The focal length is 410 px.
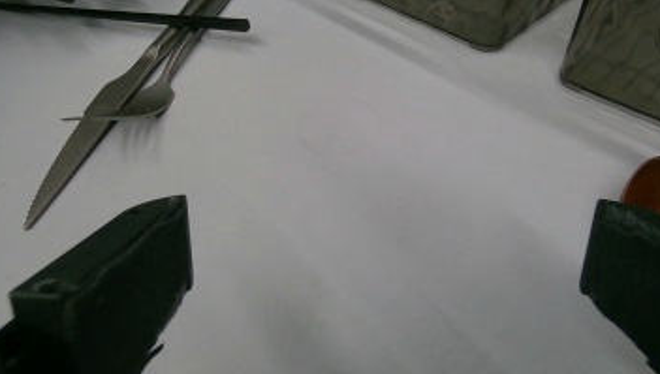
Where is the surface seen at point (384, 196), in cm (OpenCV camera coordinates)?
(2.2, 0.4, 16.2)

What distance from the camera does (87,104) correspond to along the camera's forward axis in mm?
231

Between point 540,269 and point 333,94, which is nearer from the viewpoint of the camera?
point 540,269

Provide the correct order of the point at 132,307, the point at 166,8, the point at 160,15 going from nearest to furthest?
the point at 132,307
the point at 160,15
the point at 166,8

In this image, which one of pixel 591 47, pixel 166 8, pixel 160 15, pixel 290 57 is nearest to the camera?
pixel 591 47

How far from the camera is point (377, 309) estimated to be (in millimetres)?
134

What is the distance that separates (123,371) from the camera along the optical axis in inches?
2.66

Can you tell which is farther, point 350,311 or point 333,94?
point 333,94

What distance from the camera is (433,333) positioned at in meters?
0.126

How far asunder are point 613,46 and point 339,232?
139 mm

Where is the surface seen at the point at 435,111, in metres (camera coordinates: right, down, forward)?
(0.049, -0.035, 0.189)

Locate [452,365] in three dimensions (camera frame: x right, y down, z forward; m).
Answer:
(0.036, 0.052, 0.119)

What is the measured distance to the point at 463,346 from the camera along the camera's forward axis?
12.2 centimetres

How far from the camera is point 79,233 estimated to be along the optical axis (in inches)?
6.77

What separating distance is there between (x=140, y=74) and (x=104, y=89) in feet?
0.069

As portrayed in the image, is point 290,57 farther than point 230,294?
Yes

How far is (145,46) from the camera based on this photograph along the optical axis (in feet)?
0.864

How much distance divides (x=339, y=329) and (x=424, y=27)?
0.182 m

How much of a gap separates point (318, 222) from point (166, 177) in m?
0.077

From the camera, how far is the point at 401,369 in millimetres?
121

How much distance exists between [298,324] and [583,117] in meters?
0.149

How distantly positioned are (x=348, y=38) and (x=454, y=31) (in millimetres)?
60

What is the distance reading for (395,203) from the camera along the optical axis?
0.159 meters
